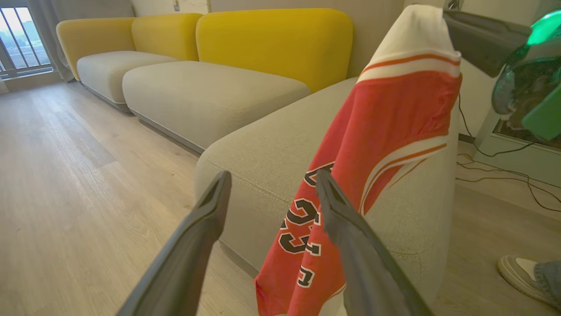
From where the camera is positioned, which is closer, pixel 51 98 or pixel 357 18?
pixel 357 18

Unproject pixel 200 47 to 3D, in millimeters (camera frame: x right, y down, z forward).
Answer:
(-612, -823, 1683)

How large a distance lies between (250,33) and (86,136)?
123.2 centimetres

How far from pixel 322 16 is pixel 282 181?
1004 millimetres

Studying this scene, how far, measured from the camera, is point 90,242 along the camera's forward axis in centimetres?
69.4

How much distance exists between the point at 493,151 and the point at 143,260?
65.25 inches

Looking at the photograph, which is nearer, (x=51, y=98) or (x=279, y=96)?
(x=279, y=96)

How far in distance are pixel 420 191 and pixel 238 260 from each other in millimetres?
531

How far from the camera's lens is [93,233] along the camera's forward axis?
726 mm

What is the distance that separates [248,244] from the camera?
485mm

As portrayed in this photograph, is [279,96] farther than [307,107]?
Yes

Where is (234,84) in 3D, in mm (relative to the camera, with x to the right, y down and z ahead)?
(-207, -318, 1015)

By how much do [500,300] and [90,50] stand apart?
10.862 feet

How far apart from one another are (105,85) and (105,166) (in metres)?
0.853

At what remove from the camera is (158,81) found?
3.798 ft

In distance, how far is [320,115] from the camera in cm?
65.7

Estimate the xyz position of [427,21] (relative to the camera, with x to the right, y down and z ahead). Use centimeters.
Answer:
(11.1, -9.6, 15.3)

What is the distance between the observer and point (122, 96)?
1.540 m

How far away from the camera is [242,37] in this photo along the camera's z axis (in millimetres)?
1381

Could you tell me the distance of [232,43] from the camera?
1.450 m

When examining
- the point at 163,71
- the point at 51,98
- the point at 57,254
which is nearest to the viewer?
the point at 57,254

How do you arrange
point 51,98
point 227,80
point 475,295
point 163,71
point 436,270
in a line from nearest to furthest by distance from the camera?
point 436,270
point 475,295
point 227,80
point 163,71
point 51,98

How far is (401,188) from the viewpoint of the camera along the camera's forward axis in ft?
1.274
